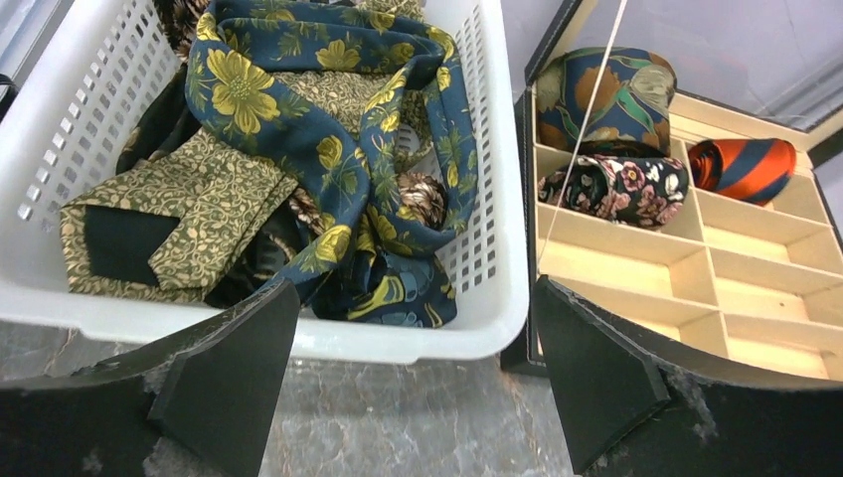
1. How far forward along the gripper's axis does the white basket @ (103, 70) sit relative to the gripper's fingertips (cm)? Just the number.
15.1
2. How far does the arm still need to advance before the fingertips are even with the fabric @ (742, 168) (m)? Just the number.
0.206
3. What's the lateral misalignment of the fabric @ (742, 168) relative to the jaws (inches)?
11.3 to the right
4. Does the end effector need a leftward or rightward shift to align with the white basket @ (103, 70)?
left
